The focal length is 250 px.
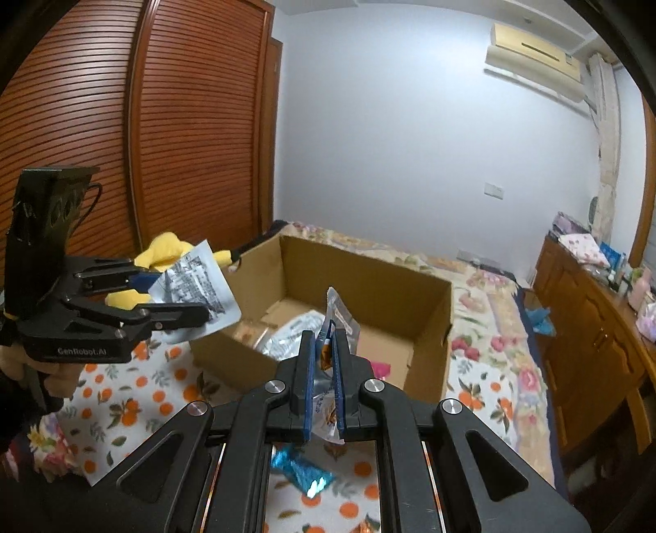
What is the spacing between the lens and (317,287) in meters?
0.46

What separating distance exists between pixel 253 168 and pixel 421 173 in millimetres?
1298

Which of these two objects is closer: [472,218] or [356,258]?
[356,258]

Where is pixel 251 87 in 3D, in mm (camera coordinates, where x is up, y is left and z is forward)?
(917, 350, 985)

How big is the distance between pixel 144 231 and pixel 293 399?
947 millimetres

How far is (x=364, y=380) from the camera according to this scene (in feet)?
0.28

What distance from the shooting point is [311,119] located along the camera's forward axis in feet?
6.33

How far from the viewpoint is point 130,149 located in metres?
0.59

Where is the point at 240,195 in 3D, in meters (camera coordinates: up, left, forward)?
(0.387, 0.417, 1.207)

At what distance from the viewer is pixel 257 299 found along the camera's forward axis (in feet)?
1.37

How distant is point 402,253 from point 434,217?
31.27 inches

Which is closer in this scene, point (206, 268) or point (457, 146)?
point (206, 268)

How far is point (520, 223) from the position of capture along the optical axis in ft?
5.14

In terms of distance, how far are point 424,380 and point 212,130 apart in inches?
44.82

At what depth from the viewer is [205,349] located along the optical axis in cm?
27.7

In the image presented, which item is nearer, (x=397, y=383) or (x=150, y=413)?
(x=150, y=413)

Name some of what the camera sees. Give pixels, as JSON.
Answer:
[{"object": "small orange packet", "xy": [342, 316]}]

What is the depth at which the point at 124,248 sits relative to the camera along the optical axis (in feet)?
2.36
